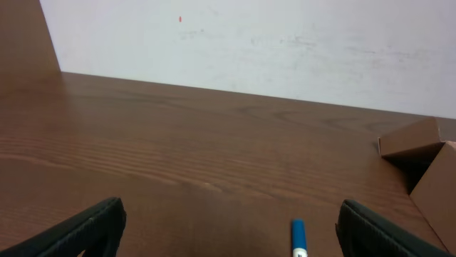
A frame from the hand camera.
Should the camera pan right to bring the box at column 420, row 143 to the centre of the shot?
A. yes
B. no
A.
In the camera's view, would moving the gripper a little to the right bring it sideways nearer to the blue marker at column 298, row 231?
A. yes
B. no
A.
